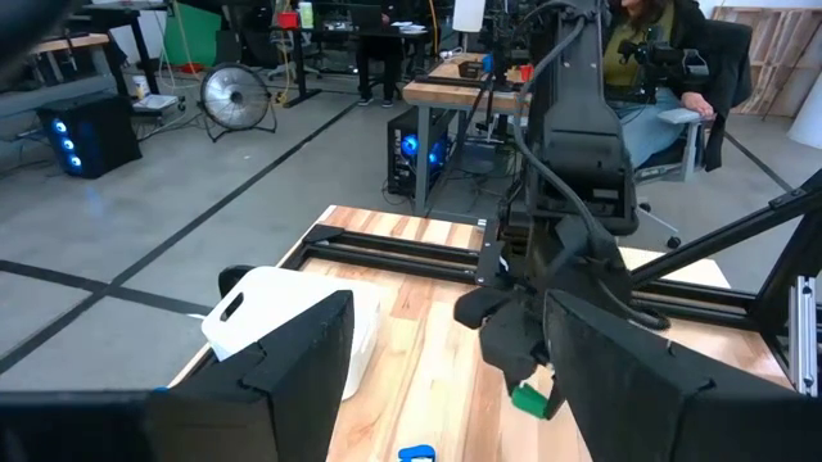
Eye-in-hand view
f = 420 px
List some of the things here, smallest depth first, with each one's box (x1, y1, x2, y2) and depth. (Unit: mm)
- wooden workbench: [303, 207, 789, 462], 530 mm
- white plastic bin: [202, 267, 381, 399], 584 mm
- wooden workbench: [402, 54, 521, 114], 1832 mm
- blue object: [401, 135, 419, 157], 2517 mm
- black computer tower: [385, 108, 455, 198], 2548 mm
- black computer tower: [37, 92, 141, 178], 2880 mm
- wooden workbench: [31, 33, 109, 54], 3048 mm
- black fan: [199, 63, 277, 142], 3518 mm

